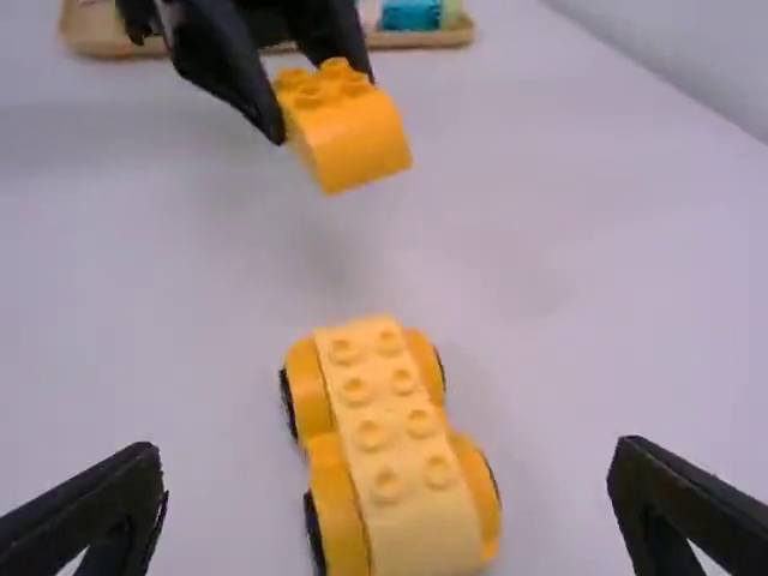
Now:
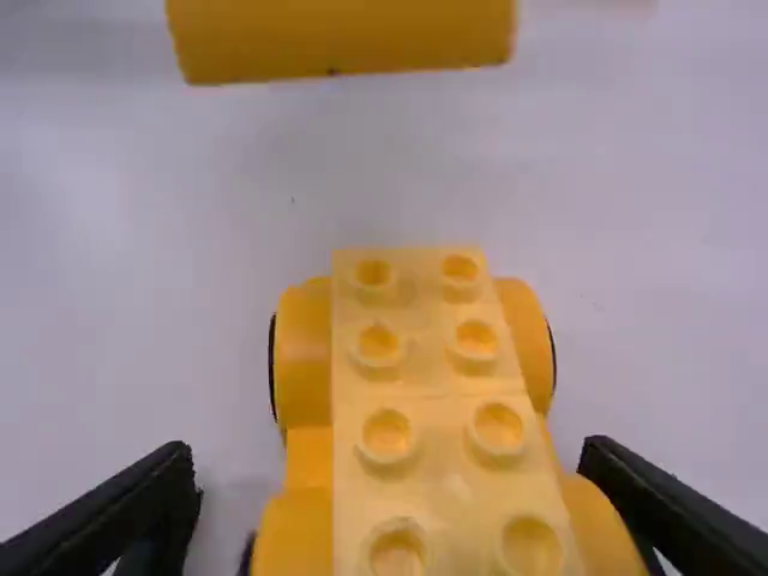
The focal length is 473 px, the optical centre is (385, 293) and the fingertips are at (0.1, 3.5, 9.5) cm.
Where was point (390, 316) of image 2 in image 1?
[357, 371]
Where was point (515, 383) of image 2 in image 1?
[424, 396]
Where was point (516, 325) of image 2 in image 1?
[418, 359]
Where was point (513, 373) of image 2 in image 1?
[422, 391]
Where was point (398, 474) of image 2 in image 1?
[378, 450]
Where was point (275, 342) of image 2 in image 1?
[290, 384]
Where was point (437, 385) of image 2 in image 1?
[388, 405]
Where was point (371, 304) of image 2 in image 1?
[346, 365]
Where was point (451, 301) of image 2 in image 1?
[387, 358]
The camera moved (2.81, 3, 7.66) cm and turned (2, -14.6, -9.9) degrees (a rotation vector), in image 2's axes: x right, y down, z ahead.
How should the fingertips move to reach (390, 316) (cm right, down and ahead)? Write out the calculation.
Same point in image 1: (357, 371)
Lens distortion: small
With the camera's turn undone = (357, 371) rotated by (-2, 14.6, 9.9) degrees = (463, 394)
Disparity in y = 394 - 316 = 78 px
Pixels from centre = 394 - 293 = 101 px
Depth = (focal length * move down - pixels from centre * move ahead) / disparity = (473 * 3 - 101 * 7.66) / 78 = (1419 - 773.66) / 78 = 645.34 / 78 = 8.3 cm
Right of the camera = (x - centre x) * depth / focal length = (390 - 385) * 8.3 / 473 = 0.1 cm
Down from the camera = (y - centre y) * depth / focal length = (316 - 293) * 8.3 / 473 = 0.4 cm
Offset = (right, down, depth) - fingertips = (0.1, 0.4, 8.3) - (0.1, 3.5, 9.5) = (0.0, -3.1, -1.2) cm
Between the fingers? no
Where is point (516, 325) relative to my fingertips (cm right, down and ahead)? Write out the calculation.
Same point in image 1: (418, 359)
Lens distortion: small
With the camera's turn undone = (418, 359) rotated by (-2, 14.6, 9.9) degrees = (530, 395)
Disparity in y = 395 - 325 = 70 px
Pixels from centre = 395 - 293 = 102 px
Depth = (focal length * move down - pixels from centre * move ahead) / disparity = (473 * 3 - 102 * 7.66) / 70 = (1419 - 781.32) / 70 = 637.68 / 70 = 9.1 cm
Right of the camera = (x - centre x) * depth / focal length = (516 - 385) * 9.1 / 473 = 2.5 cm
Down from the camera = (y - centre y) * depth / focal length = (325 - 293) * 9.1 / 473 = 0.6 cm
Offset = (right, down, depth) - fingertips = (2.5, 0.6, 9.1) - (0.1, 3.5, 9.5) = (2.4, -2.9, -0.4) cm
Between the fingers? no
